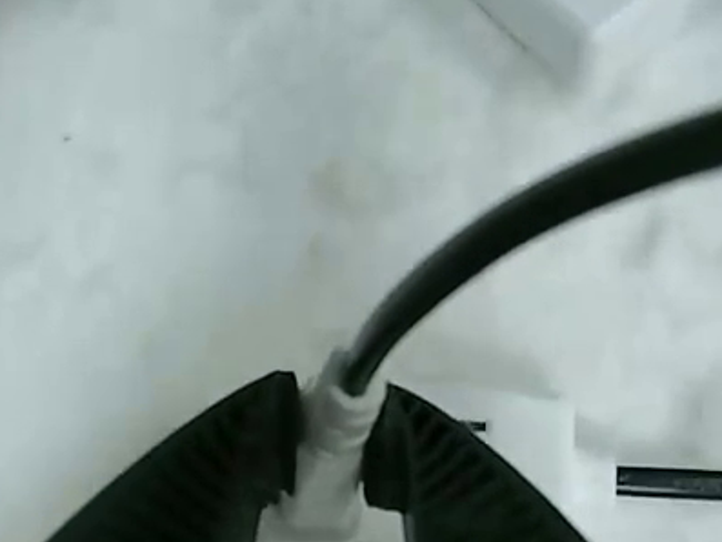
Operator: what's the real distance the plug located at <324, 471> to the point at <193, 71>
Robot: around 12.4 cm
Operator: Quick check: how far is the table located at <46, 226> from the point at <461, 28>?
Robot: around 11.3 cm
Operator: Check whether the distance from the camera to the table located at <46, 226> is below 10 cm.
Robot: no
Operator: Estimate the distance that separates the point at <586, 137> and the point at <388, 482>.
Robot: around 10.1 cm
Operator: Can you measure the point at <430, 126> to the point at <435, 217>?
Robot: around 2.4 cm
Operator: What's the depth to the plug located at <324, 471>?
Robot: around 12.9 cm
